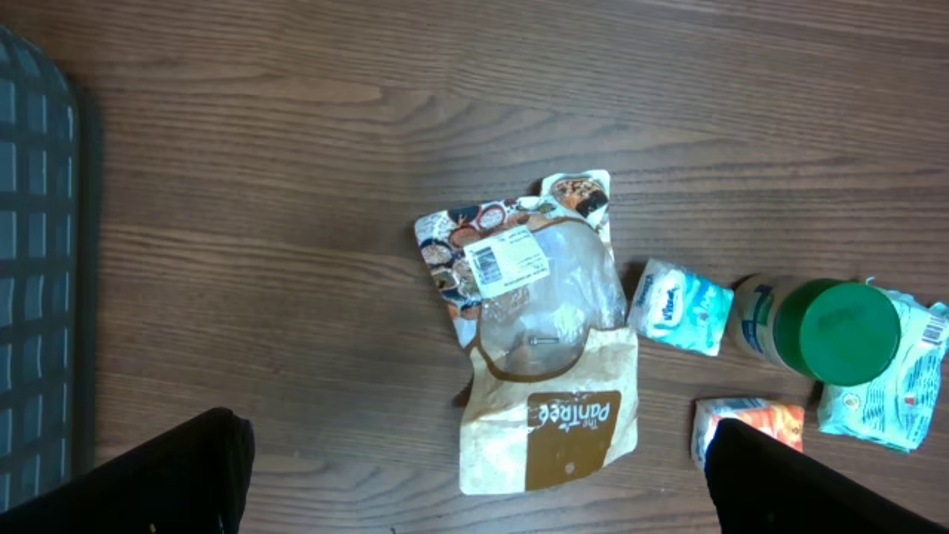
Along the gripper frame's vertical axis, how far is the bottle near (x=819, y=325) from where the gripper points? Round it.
down: 9 centimeters
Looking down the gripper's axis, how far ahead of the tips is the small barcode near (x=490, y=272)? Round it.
21 centimeters
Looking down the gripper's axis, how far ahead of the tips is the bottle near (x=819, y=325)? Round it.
18 centimeters
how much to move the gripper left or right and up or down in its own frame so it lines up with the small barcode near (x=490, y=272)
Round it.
right: 1 centimeter, down: 7 centimeters
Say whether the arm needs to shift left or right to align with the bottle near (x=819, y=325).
right
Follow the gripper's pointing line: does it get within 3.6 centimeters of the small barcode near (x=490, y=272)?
no
